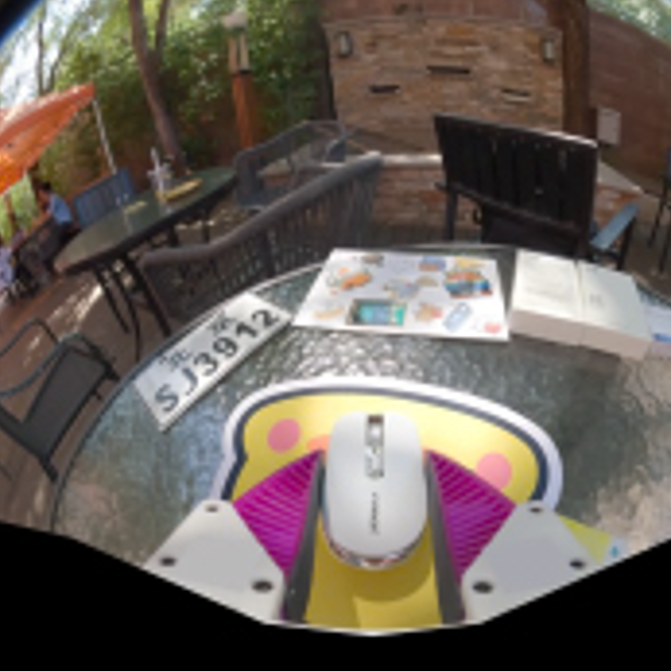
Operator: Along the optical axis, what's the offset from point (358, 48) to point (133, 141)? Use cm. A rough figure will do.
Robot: about 60 cm
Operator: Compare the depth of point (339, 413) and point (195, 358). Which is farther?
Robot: point (195, 358)
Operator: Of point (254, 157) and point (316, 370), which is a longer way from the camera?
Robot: point (254, 157)
